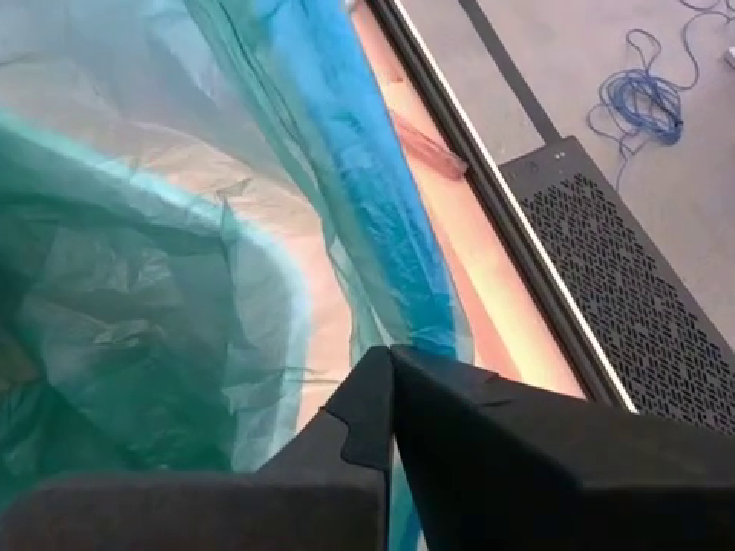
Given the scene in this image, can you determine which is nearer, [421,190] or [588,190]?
[421,190]

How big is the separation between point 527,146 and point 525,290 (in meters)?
1.27

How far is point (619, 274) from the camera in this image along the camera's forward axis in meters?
0.79

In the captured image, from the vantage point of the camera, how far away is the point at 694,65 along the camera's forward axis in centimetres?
202.3

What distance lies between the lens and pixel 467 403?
0.211 feet

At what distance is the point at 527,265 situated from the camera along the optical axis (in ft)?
1.62

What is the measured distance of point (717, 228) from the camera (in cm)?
172.7

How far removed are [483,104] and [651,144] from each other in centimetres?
64.3

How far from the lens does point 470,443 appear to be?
65 millimetres

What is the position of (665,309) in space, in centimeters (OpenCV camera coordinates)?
(45.9, 5.3, 78.7)

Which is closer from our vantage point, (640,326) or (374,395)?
(374,395)

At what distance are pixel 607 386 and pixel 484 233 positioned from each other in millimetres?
182

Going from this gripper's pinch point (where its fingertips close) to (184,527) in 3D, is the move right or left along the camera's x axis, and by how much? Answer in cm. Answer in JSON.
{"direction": "left", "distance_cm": 1.8}

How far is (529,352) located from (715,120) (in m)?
1.97

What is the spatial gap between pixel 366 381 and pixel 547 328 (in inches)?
17.35

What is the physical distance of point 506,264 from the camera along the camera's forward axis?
0.51 m

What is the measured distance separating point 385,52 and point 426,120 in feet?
0.32

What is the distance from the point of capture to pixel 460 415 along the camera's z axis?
0.07 metres

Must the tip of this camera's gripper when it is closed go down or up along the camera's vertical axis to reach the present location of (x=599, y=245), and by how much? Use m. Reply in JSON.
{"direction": "up", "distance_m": 0.066}

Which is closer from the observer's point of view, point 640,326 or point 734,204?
point 640,326

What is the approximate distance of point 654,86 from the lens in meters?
1.91

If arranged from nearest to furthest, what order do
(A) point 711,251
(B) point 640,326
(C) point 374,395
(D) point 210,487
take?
(D) point 210,487, (C) point 374,395, (B) point 640,326, (A) point 711,251

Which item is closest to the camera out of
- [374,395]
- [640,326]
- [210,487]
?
[210,487]

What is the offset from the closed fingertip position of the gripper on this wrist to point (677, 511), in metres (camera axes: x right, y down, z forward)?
(0.018, -0.002, -0.074)

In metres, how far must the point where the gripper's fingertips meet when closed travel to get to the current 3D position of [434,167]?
0.44

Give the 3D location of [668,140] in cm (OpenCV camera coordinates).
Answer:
(107.5, -48.7, 182.8)

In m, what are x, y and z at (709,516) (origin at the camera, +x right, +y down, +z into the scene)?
(0.024, 0.017, 0.035)
